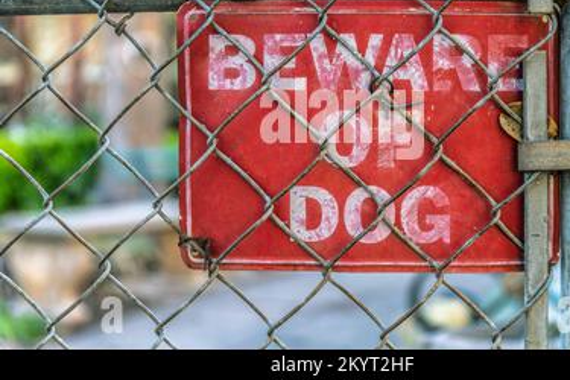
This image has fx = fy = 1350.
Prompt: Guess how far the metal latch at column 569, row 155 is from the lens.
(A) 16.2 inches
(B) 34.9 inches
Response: B

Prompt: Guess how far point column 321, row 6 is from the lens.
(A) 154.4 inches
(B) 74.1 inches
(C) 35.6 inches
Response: C

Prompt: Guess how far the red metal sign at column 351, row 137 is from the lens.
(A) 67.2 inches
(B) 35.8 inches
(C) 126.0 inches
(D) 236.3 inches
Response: B

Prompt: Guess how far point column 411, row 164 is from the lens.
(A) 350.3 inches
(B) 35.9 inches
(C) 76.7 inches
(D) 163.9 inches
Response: B

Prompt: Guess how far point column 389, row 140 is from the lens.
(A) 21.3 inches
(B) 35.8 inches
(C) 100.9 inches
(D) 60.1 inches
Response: B

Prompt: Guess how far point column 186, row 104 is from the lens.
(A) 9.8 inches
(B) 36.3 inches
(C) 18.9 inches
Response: B

